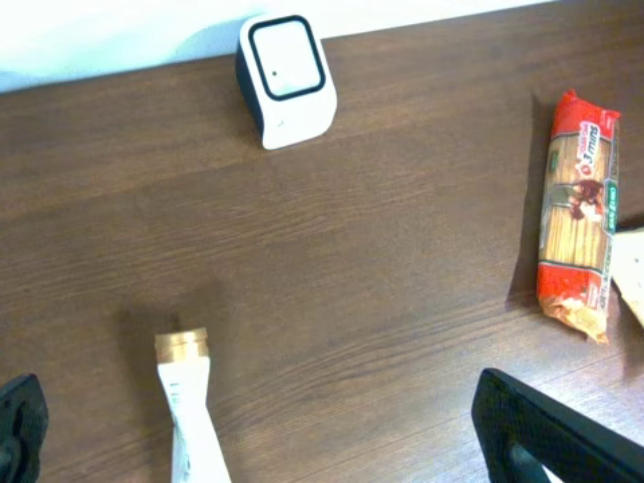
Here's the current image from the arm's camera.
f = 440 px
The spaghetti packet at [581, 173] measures 3.4 inches across.
